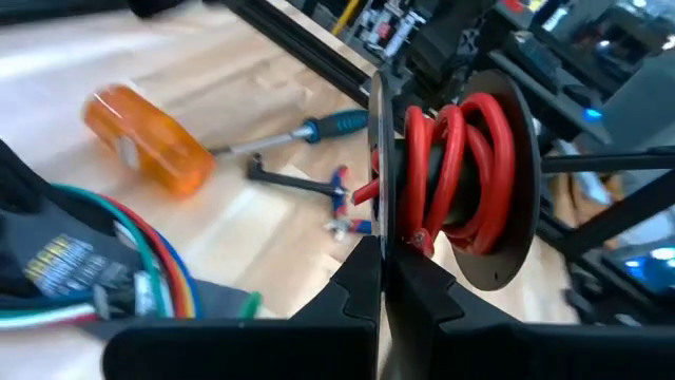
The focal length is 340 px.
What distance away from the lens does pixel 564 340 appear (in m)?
0.03

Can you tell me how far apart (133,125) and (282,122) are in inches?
7.60

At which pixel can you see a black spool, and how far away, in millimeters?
(464, 179), 103 millimeters

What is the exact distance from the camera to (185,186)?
0.902 feet

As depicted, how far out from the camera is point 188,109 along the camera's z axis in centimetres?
36.6

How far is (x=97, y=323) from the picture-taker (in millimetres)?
201

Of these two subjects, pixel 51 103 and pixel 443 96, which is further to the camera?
pixel 443 96

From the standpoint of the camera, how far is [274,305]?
0.27 meters

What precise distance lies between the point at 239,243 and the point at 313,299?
244mm

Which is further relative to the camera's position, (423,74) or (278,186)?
(423,74)

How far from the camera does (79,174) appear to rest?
10.33 inches

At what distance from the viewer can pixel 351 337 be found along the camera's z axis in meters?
0.03

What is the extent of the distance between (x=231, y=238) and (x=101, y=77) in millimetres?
212

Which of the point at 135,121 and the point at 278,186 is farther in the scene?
the point at 278,186

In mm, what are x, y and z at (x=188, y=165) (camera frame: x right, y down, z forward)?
(-120, -22, 268)

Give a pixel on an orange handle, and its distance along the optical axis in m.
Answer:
(143, 137), 0.261 m

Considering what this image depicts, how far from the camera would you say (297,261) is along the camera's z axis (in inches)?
12.26

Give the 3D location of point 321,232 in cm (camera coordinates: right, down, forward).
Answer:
(-2.0, 4.0, 34.8)

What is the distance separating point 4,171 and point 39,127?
0.08 meters
